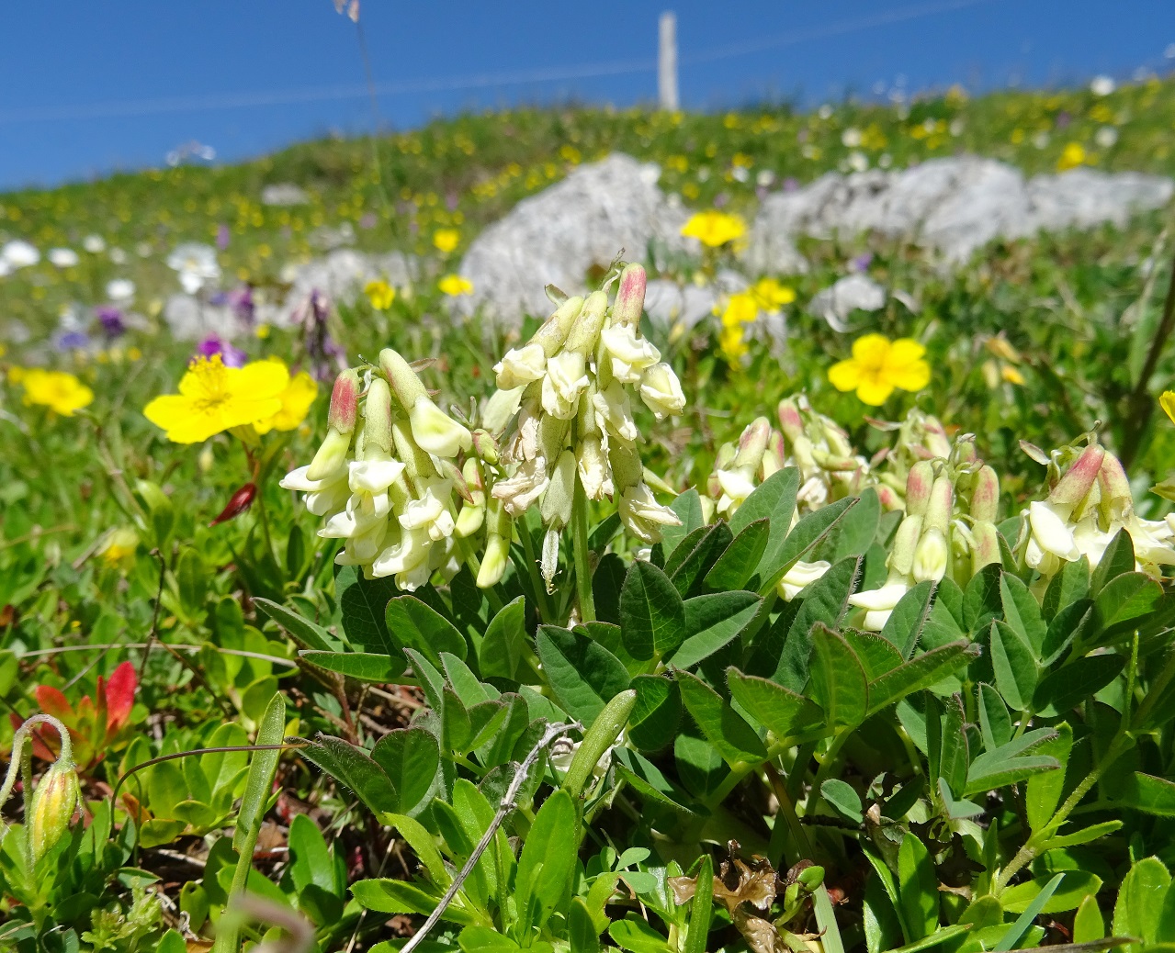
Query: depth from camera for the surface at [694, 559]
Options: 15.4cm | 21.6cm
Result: 15.4cm
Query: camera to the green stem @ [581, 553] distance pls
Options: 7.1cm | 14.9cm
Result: 14.9cm
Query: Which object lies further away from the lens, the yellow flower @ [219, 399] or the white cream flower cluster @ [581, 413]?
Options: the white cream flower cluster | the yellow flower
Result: the yellow flower
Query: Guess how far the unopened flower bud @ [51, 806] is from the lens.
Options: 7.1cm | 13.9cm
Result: 13.9cm
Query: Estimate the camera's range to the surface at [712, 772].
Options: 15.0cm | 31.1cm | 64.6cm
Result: 15.0cm
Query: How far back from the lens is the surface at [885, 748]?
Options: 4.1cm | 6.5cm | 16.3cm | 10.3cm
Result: 16.3cm
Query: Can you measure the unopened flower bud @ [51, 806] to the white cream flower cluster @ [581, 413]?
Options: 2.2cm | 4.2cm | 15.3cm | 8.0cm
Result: 8.0cm
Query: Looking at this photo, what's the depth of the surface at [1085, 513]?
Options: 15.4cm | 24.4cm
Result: 15.4cm
